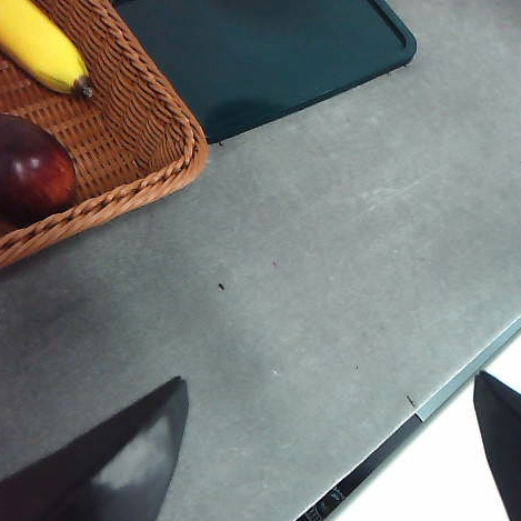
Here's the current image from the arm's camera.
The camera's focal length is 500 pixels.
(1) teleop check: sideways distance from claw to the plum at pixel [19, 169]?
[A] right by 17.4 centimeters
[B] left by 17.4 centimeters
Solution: B
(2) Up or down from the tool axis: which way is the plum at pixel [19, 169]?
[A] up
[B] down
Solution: A
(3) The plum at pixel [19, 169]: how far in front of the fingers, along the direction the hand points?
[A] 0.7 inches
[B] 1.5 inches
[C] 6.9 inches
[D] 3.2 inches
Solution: C
